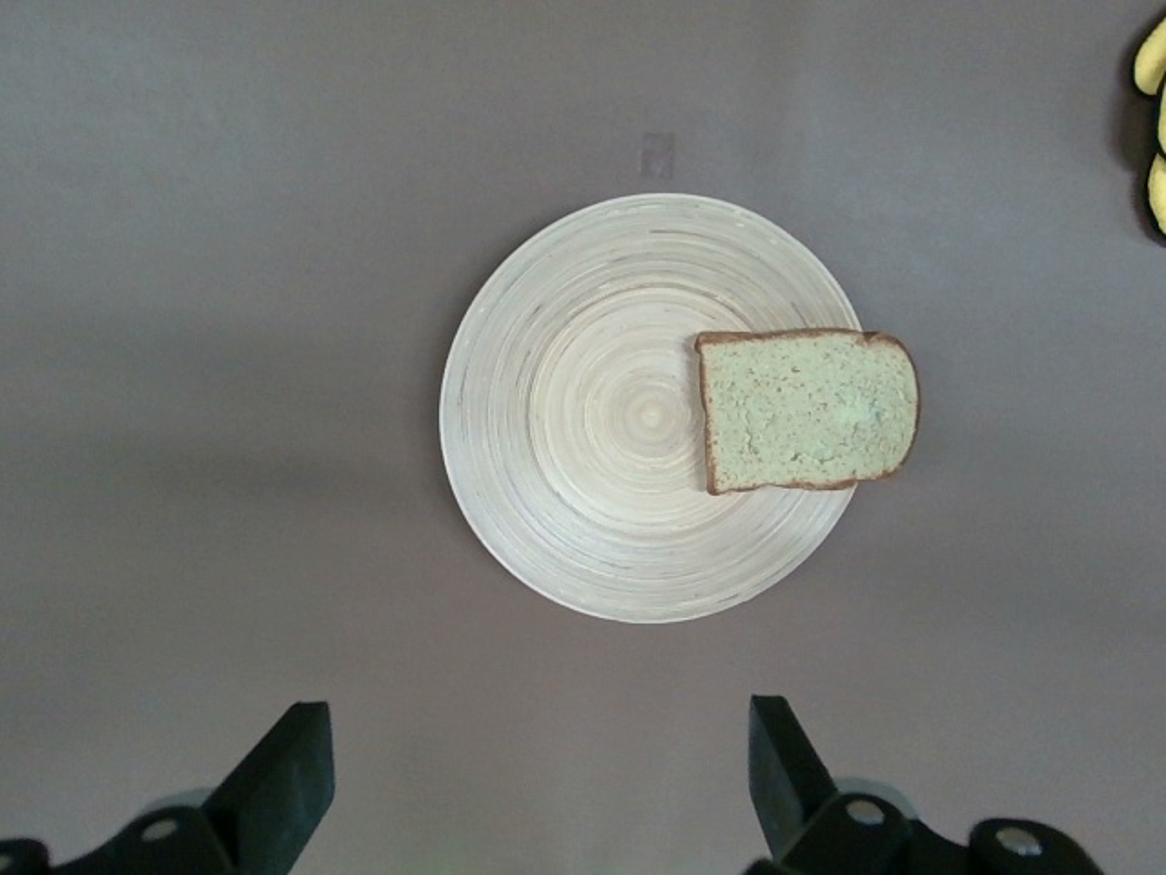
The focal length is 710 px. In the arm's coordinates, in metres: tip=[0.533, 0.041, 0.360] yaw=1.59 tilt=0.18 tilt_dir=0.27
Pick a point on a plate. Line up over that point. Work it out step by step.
Plate: pixel (572, 420)
Where the gripper would land: (551, 406)
Gap right in the picture: about 0.016 m
Gap up in the picture: about -0.011 m
Picture right, in the arm's axes = (cos(yaw), sin(yaw)) = (cos(1.59), sin(1.59)) = (-0.019, 1.000)
Picture up, in the arm's axes = (-sin(yaw), cos(yaw)) = (-1.000, -0.019)
Move = gap right * picture right + gap up * picture up = 0.016 * (-0.019, 1.000) + (-0.011) * (-1.000, -0.019) = (0.011, 0.016) m
New position = tip + move = (0.533, 0.041) + (0.011, 0.016) = (0.544, 0.057) m
Distance to move = sqrt(0.011^2 + 0.016^2) = 0.019 m
Lined up already (within 0.02 m)? 0.019 < 0.02, so yes
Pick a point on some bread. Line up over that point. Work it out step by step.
Bread: pixel (811, 409)
Where the gripper would land: (551, 406)
Gap right in the picture: about 0.176 m
Gap up in the picture: about 0.001 m
Picture right, in the arm's axes = (cos(yaw), sin(yaw)) = (cos(1.59), sin(1.59)) = (-0.019, 1.000)
Picture up, in the arm's axes = (-sin(yaw), cos(yaw)) = (-1.000, -0.019)
Move = gap right * picture right + gap up * picture up = 0.176 * (-0.019, 1.000) + 0.001 * (-1.000, -0.019) = (-0.004, 0.176) m
New position = tip + move = (0.533, 0.041) + (-0.004, 0.176) = (0.529, 0.217) m
Distance to move = sqrt((-0.004)^2 + 0.176^2) = 0.176 m
Lined up already (within 0.02 m)? 0.176 >= 0.02, so no
